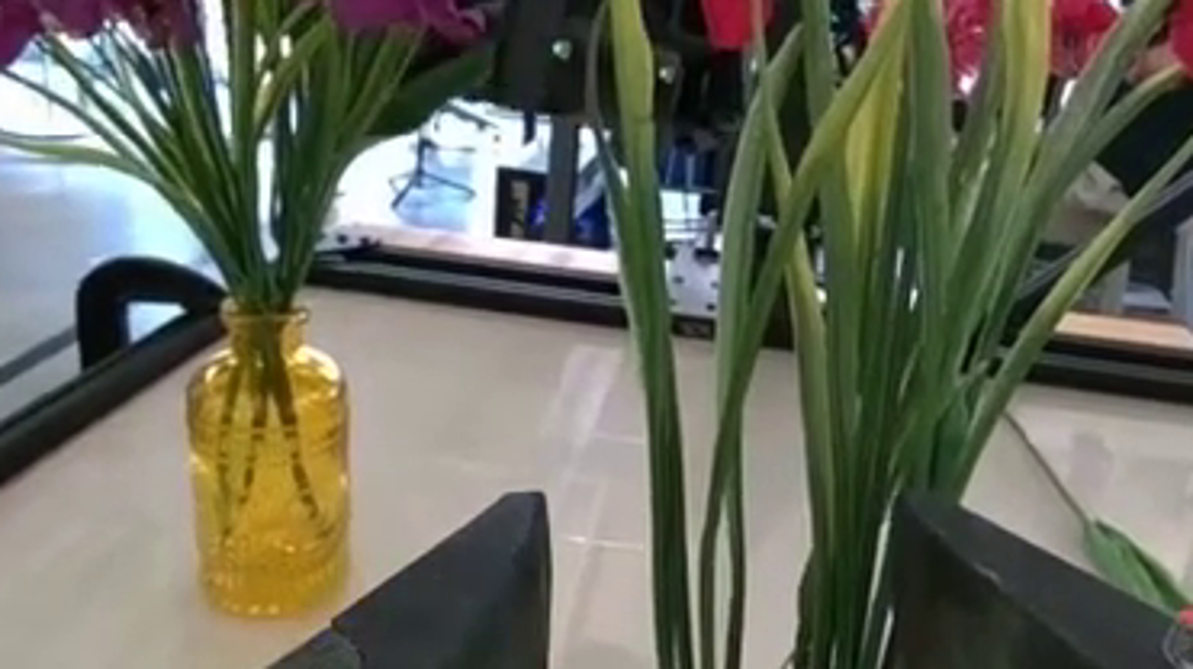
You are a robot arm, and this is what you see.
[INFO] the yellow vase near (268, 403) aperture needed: 6.0 centimeters
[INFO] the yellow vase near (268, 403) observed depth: 41.0 centimeters
